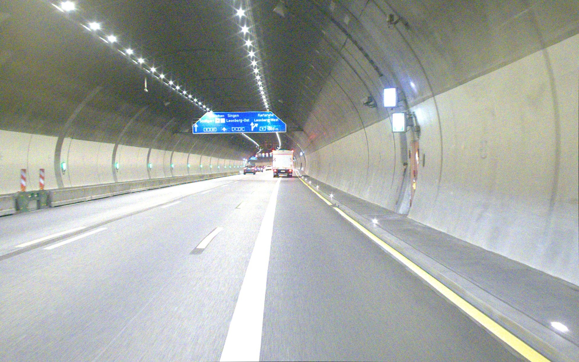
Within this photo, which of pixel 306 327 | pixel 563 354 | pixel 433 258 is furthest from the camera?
pixel 433 258

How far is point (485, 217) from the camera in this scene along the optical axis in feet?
61.1

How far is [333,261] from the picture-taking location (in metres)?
16.5

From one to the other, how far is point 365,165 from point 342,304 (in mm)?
39889

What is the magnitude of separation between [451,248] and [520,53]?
12.9 feet

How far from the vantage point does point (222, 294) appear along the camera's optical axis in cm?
1210

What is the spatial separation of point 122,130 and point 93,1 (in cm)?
3747

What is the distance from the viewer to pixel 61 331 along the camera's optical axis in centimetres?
940

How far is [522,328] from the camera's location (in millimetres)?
9398

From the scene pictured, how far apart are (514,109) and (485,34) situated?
136 centimetres

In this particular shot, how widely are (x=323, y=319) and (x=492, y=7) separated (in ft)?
24.5

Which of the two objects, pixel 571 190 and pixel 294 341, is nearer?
pixel 294 341

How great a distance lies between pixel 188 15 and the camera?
46693 mm

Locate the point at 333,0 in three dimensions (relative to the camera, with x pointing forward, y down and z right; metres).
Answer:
(28.94, -4.92, 1.30)

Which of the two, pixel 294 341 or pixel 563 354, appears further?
pixel 294 341

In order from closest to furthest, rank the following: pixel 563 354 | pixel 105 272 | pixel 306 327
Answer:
pixel 563 354 → pixel 306 327 → pixel 105 272

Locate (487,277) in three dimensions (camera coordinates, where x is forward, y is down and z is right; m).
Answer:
(13.41, 1.30, 2.59)

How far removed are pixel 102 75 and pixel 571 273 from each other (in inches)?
1830

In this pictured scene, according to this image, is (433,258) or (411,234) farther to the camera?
(411,234)

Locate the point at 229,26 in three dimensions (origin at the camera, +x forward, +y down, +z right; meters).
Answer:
(49.42, -7.15, -2.80)

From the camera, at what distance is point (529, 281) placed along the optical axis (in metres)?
12.8

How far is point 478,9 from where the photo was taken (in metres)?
16.8

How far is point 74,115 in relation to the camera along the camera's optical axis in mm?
58734
